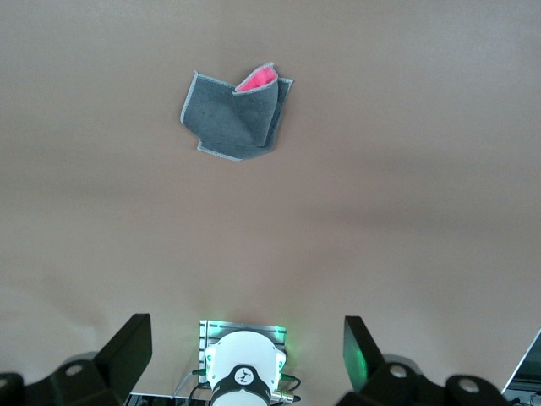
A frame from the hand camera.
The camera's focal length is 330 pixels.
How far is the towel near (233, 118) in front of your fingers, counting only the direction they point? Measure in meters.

0.399

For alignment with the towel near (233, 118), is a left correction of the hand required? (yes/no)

Yes

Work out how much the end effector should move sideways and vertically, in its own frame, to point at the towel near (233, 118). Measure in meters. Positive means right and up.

[-0.050, 0.156]

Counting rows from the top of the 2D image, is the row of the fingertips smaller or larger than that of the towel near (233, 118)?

Larger

